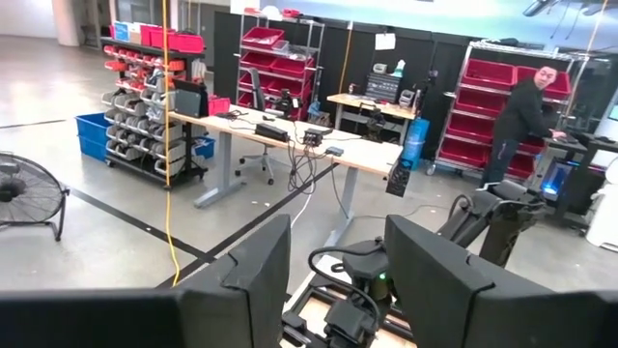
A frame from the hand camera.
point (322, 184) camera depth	354 centimetres.
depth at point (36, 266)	184 centimetres.
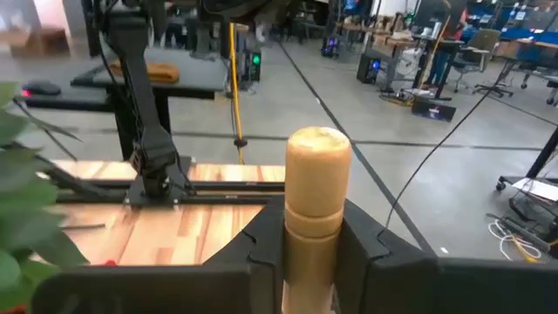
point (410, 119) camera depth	377 centimetres.
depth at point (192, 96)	104 centimetres.
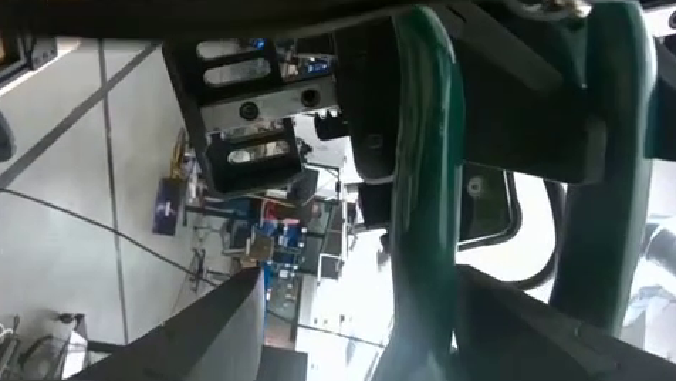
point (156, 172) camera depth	404 centimetres.
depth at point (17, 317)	217 centimetres.
